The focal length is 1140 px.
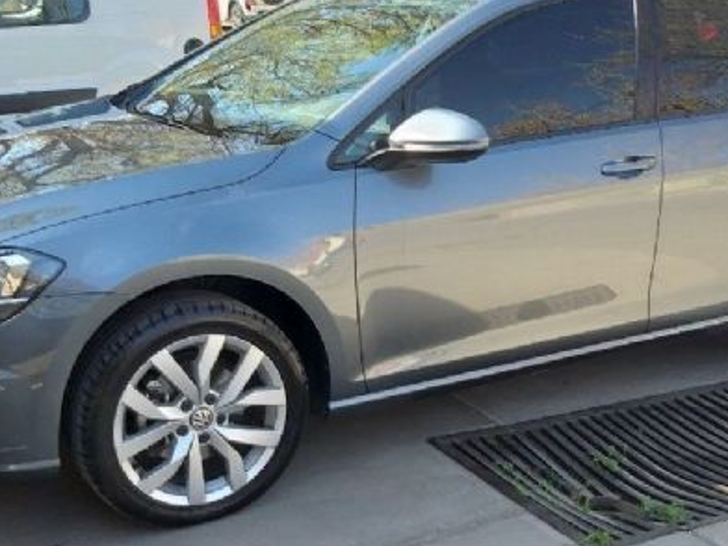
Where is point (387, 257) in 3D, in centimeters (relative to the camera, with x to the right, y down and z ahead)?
(7, -5, 358)

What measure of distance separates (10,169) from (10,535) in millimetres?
1123

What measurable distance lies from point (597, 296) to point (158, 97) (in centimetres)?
180

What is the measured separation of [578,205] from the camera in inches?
153

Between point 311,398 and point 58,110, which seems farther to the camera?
point 58,110

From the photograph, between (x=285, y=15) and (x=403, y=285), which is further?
(x=285, y=15)

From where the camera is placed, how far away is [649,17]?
4.11m

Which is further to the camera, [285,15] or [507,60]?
[285,15]

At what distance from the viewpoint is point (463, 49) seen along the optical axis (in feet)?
12.3

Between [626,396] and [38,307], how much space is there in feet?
7.86

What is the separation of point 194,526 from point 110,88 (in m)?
5.40

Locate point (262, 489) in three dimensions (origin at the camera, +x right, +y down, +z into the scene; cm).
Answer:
(-32, 67, 360)

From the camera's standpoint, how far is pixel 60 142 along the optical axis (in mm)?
3867

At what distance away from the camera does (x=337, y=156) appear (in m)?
3.53

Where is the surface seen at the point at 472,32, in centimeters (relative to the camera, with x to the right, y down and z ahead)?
(36, -80, 376)

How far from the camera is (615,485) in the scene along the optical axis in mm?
3789

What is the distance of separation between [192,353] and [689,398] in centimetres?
211

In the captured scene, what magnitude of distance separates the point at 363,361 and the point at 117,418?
31.4 inches

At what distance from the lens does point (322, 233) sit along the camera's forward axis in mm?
3465

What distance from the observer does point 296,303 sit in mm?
3529

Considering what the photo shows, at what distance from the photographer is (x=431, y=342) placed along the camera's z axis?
3.75 metres
